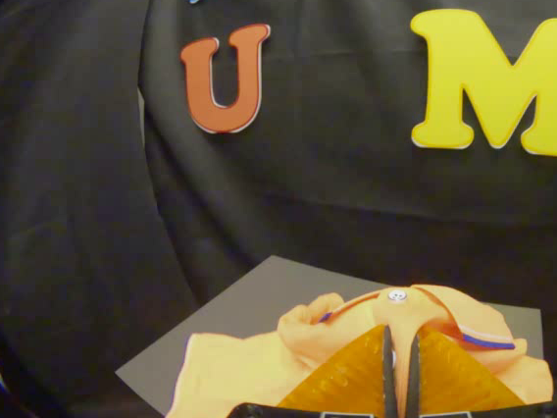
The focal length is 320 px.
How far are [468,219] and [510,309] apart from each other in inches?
13.49

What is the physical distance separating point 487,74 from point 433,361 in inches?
21.44

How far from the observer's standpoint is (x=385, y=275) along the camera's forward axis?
2.329ft

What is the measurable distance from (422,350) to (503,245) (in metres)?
0.598

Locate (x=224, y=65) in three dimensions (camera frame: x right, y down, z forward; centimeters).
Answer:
(-16.6, -38.5, 69.4)

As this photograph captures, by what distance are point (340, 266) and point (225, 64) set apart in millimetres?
638

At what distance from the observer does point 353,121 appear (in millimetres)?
586

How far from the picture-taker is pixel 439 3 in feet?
1.302

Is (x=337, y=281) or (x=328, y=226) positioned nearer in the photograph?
(x=337, y=281)

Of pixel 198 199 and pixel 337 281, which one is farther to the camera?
pixel 198 199

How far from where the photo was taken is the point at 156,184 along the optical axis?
0.986 metres

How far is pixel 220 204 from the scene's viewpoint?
863 mm

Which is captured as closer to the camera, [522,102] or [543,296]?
[522,102]

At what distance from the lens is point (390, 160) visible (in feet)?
1.909

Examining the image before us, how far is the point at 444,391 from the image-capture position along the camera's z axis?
7.2cm

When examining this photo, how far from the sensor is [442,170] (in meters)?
0.535

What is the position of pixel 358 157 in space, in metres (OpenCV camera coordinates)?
(0.158, -0.119, 0.615)
